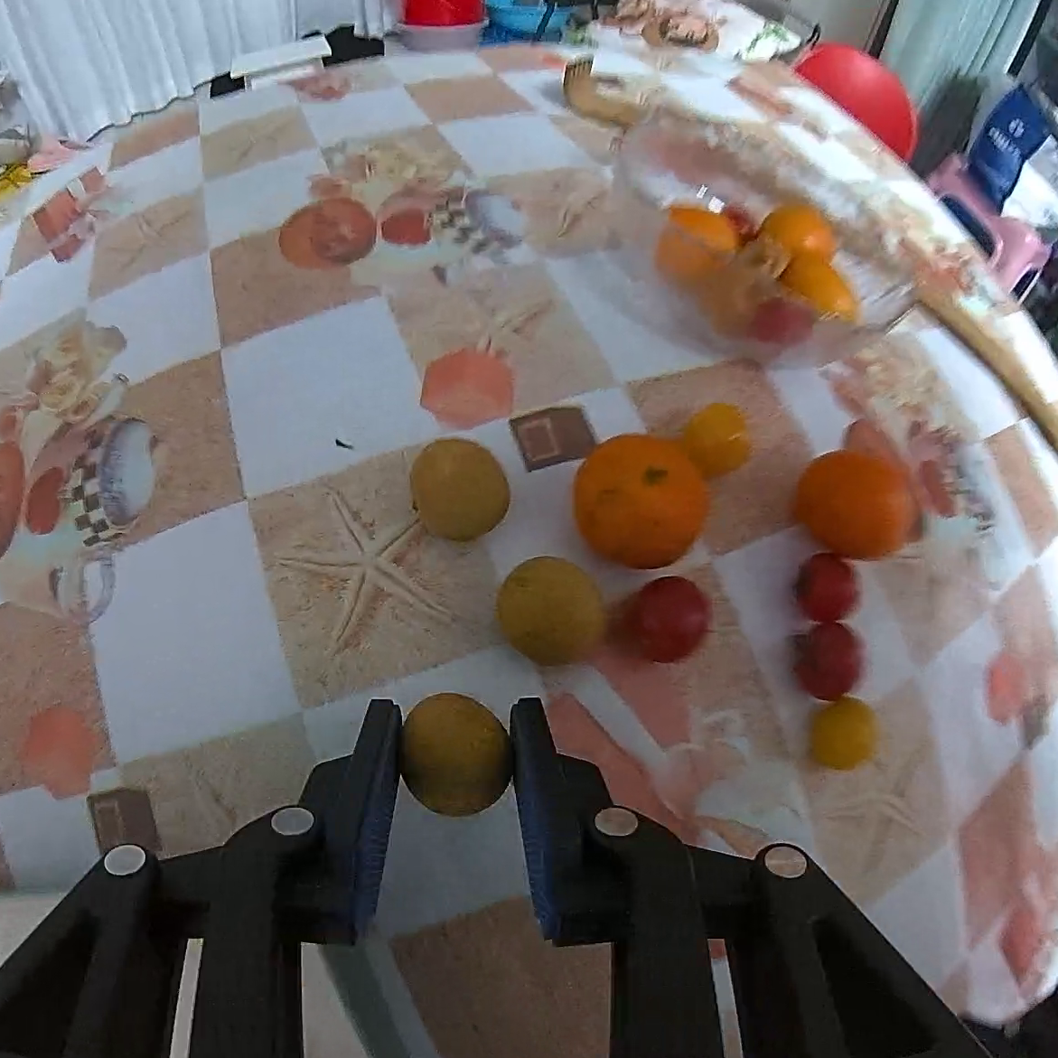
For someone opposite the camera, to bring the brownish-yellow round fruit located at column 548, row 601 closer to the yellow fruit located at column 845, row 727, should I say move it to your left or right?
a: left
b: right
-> a
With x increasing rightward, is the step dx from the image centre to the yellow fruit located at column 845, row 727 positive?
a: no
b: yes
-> b
